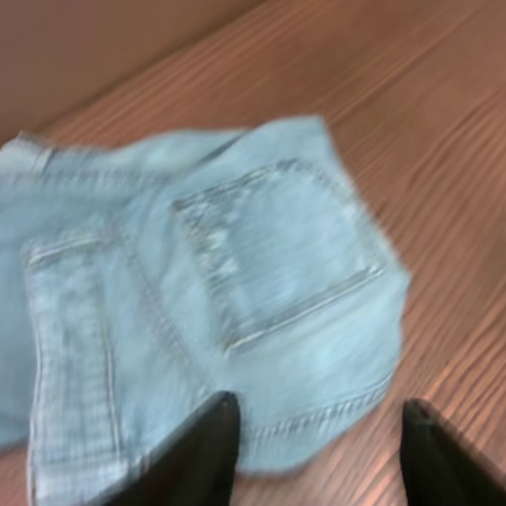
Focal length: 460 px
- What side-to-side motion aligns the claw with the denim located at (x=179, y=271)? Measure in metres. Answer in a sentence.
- In the left-right direction, the denim located at (x=179, y=271) is displaced from the claw by 0.094 m left.
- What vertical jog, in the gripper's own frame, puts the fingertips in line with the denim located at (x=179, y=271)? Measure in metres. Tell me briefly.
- It's 0.070 m down.
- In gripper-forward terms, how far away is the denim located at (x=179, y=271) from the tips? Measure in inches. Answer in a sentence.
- Depth-wise, along the approach, the denim located at (x=179, y=271) lies in front of the fingers by 7.5 in.
